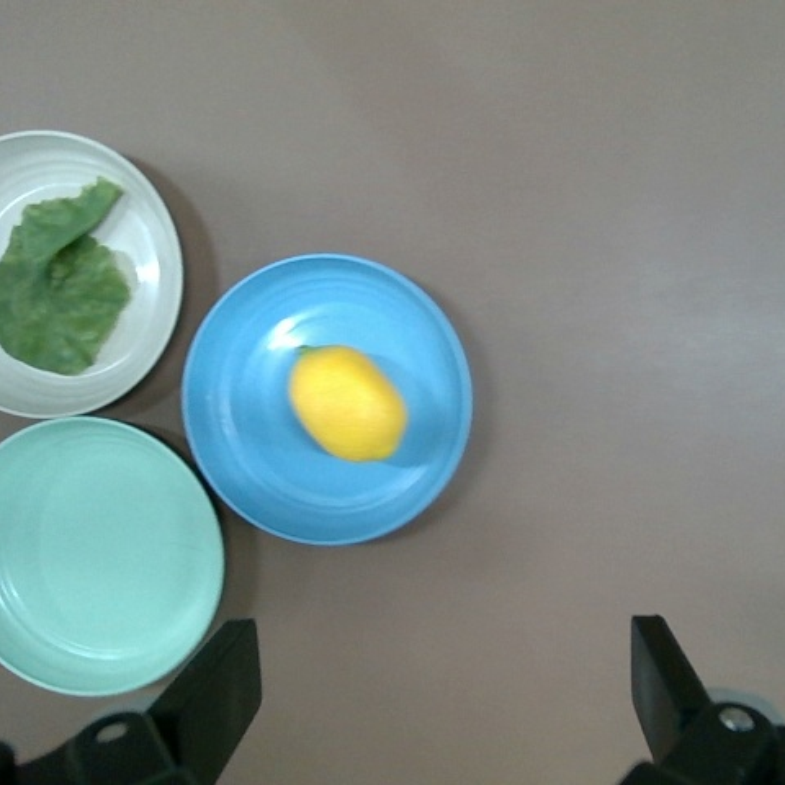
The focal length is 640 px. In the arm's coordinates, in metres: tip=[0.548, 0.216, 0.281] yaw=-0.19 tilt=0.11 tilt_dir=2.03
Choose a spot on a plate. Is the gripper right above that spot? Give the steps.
Plate: pixel (305, 494)
Spot straight below the gripper: (496, 468)
Gap right in the image ≈ -0.132 m
Gap up in the image ≈ -0.015 m
Image right, in the arm's axes = (cos(yaw), sin(yaw)) = (cos(-0.19), sin(-0.19)) = (0.982, -0.189)
Image up, in the arm's axes = (-sin(yaw), cos(yaw)) = (0.189, 0.982)
Move = gap right × image right + gap up × image up = -0.132 × (0.982, -0.189) + (-0.015) × (0.189, 0.982) = (-0.132, 0.010) m
New position = tip + move = (0.548, 0.216) + (-0.132, 0.010) = (0.416, 0.226) m
Length of the move = √((-0.132)² + 0.010²) = 0.132 m
Lined up (within 0.02 m)? 0.132 ≥ 0.02, so no
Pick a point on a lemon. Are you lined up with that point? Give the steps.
Lemon: pixel (344, 399)
Spot straight below the gripper: (496, 468)
Gap right in the image ≈ -0.088 m
Gap up in the image ≈ 0.051 m
Image right, in the arm's axes = (cos(yaw), sin(yaw)) = (cos(-0.19), sin(-0.19)) = (0.982, -0.189)
Image up, in the arm's axes = (-sin(yaw), cos(yaw)) = (0.189, 0.982)
Move = gap right × image right + gap up × image up = -0.088 × (0.982, -0.189) + 0.051 × (0.189, 0.982) = (-0.077, 0.067) m
New position = tip + move = (0.548, 0.216) + (-0.077, 0.067) = (0.471, 0.283) m
Length of the move = √((-0.077)² + 0.067²) = 0.102 m
Lined up (within 0.02 m)? 0.102 ≥ 0.02, so no
